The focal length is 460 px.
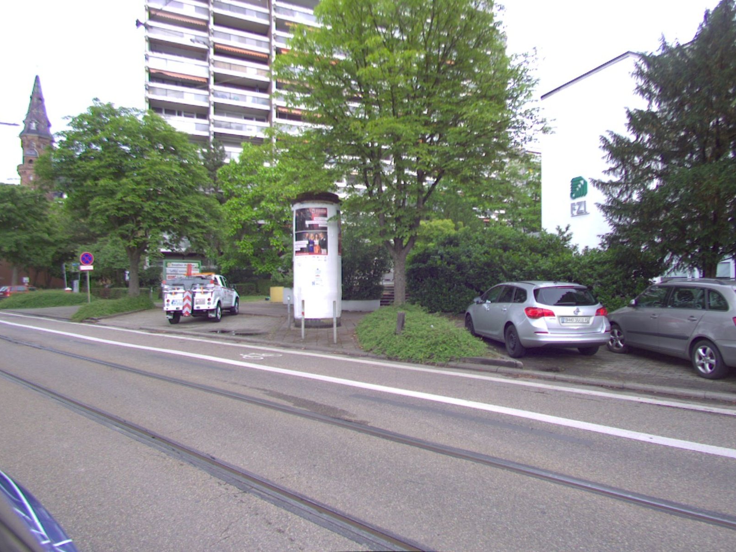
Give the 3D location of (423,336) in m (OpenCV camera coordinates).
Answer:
(1.19, 1.23, 9.66)

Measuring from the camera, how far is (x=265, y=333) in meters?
14.8

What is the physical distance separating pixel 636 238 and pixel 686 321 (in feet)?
17.7

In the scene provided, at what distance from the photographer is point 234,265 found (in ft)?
118

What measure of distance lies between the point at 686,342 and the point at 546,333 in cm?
219

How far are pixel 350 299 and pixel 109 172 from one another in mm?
13375

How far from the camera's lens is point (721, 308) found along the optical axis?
6751mm

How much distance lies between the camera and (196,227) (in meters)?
25.5

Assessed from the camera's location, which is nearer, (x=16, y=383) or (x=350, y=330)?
(x=16, y=383)

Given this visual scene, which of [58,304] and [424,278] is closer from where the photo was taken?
[424,278]

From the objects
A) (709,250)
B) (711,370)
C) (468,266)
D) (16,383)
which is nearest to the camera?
(711,370)

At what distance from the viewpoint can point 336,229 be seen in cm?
1477

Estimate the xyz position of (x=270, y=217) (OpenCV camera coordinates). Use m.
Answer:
(-7.98, -4.69, 38.24)

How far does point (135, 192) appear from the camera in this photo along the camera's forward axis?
2316 cm

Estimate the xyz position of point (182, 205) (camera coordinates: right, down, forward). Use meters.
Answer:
(-9.51, -3.51, 24.13)

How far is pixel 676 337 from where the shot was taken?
24.9ft

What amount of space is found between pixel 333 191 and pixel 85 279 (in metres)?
39.8

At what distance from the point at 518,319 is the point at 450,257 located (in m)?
9.15

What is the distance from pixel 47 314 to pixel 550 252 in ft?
87.1

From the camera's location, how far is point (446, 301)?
668 inches

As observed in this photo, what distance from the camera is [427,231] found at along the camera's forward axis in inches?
513

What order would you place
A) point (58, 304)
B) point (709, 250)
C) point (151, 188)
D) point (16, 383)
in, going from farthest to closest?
point (58, 304)
point (151, 188)
point (709, 250)
point (16, 383)

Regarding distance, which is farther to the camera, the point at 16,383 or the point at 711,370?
the point at 16,383
